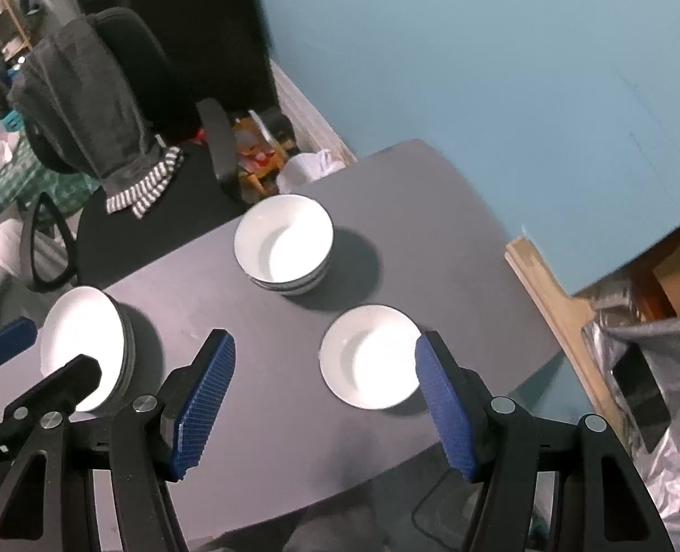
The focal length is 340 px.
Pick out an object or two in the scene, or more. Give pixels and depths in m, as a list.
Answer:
- chair (164, 223): 0.698 m
- table (451, 225): 0.431 m
- shallow single bowl (371, 364): 0.373 m
- stacked bowls (283, 244): 0.415 m

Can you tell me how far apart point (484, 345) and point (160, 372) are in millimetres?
398

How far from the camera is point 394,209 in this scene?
443 millimetres

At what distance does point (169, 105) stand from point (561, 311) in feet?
2.832

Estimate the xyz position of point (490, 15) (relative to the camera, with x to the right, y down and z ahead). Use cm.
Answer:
(14.9, -24.6, 23.4)

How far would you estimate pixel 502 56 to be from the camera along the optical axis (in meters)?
0.259

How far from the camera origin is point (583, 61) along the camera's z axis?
0.182 meters

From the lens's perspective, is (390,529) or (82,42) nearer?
(82,42)

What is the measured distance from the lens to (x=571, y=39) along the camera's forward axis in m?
0.177

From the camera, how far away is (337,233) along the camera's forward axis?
17.13 inches

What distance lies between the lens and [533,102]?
262 mm

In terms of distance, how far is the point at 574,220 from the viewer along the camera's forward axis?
0.291 m

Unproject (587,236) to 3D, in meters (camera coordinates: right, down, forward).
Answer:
(0.255, -0.036, 0.284)

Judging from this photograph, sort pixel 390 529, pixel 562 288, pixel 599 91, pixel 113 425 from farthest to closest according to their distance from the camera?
pixel 390 529, pixel 562 288, pixel 599 91, pixel 113 425

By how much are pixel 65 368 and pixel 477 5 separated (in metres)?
0.414

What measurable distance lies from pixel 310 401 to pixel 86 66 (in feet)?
2.636

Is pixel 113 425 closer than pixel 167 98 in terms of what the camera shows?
Yes

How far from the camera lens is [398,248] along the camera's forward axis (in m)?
0.425
